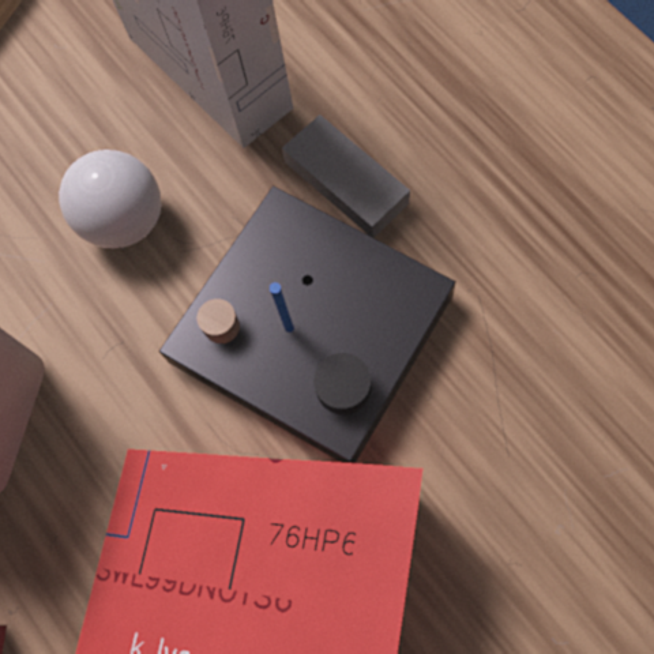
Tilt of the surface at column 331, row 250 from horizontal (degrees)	0
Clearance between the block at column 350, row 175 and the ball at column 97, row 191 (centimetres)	5.8
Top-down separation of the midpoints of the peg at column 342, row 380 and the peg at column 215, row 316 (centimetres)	5.9
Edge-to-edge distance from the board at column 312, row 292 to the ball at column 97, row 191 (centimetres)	3.6
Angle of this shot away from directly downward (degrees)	19
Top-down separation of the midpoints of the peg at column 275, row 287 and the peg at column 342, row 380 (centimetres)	3.5
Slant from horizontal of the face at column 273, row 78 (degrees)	90
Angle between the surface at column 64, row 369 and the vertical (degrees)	90
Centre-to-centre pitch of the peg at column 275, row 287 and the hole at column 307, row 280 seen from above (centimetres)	2.3
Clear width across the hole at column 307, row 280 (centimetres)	0.5
